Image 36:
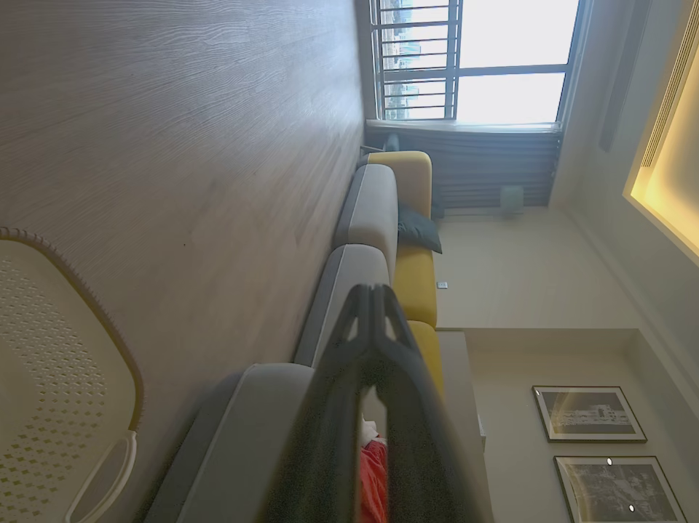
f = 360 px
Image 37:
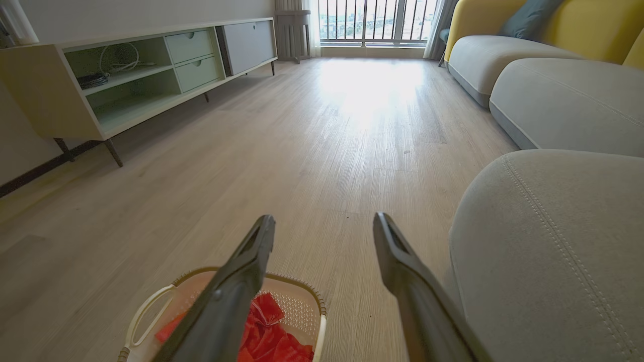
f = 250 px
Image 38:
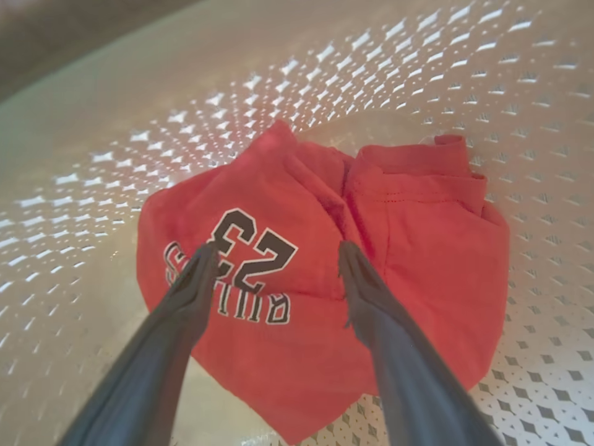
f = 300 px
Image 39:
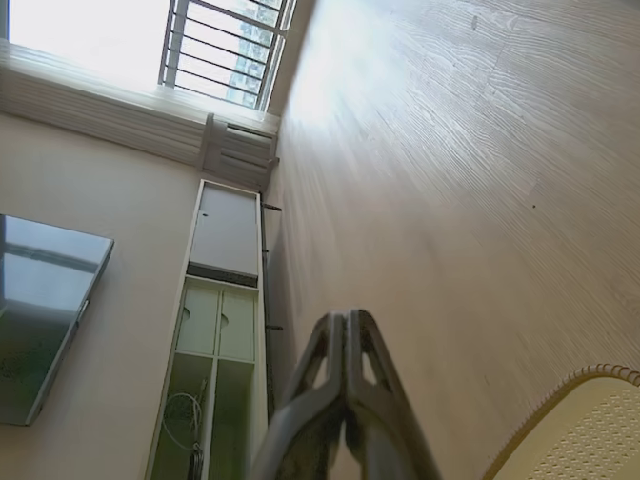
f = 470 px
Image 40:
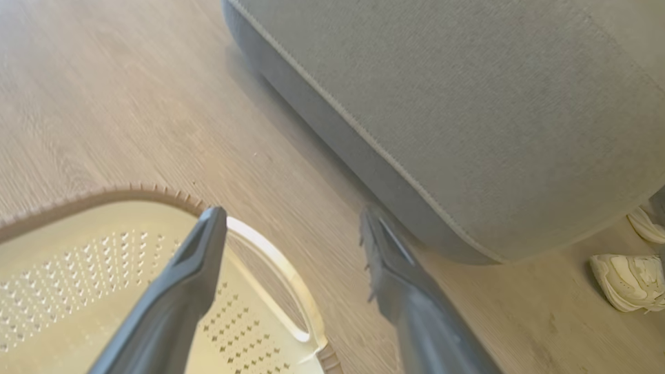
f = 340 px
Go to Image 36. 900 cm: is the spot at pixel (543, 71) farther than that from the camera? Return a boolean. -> false
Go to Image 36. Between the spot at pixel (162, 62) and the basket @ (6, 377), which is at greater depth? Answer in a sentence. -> For the spot at pixel (162, 62) versus the basket @ (6, 377), the deeper object is the spot at pixel (162, 62).
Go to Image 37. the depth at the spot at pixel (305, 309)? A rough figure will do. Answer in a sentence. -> Judging by eye, the spot at pixel (305, 309) is 43 cm from the camera.
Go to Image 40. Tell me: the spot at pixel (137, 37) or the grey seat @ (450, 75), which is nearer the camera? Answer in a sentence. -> For the spot at pixel (137, 37) versus the grey seat @ (450, 75), closer to the camera is the grey seat @ (450, 75).
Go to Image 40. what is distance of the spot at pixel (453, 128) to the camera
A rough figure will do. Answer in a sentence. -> The image puts the spot at pixel (453, 128) at a depth of 35 cm.
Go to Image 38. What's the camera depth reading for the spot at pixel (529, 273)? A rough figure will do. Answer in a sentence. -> In camera coordinates, the spot at pixel (529, 273) has a depth of 17 cm.
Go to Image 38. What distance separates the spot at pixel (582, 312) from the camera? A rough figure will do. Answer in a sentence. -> The camera sees the spot at pixel (582, 312) at a depth of 15 cm.
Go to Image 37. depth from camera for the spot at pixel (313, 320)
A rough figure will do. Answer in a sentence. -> The z-distance from the camera to the spot at pixel (313, 320) is 42 cm.
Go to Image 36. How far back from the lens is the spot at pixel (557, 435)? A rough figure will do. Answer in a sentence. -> The spot at pixel (557, 435) has a depth from the camera of 242 cm.
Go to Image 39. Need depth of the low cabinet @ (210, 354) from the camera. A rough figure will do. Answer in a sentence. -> The low cabinet @ (210, 354) is at a depth of 167 cm.
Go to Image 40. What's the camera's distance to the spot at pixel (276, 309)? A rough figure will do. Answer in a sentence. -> Relative to the camera, the spot at pixel (276, 309) sits at a depth of 24 cm.
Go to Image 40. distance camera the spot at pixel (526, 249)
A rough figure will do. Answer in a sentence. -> The z-distance from the camera to the spot at pixel (526, 249) is 40 cm.
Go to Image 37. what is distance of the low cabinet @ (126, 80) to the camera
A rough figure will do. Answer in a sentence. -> The distance from the camera to the low cabinet @ (126, 80) is 109 cm.
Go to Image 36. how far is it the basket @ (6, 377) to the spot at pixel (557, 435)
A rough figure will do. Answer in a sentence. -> The basket @ (6, 377) and the spot at pixel (557, 435) sit about 295 cm from each other.
